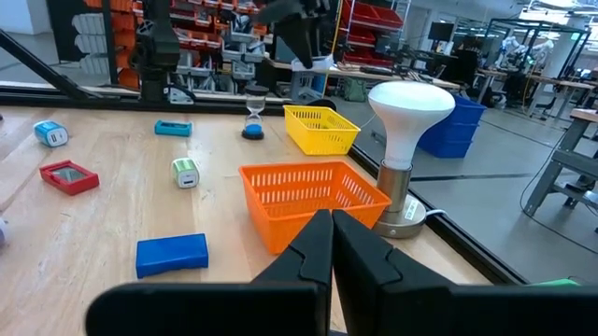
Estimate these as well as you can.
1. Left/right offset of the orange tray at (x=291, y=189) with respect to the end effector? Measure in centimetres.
2.0 centimetres left
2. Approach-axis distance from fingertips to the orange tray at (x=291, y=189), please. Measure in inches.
10.5 inches
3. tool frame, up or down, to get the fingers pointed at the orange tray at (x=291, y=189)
down
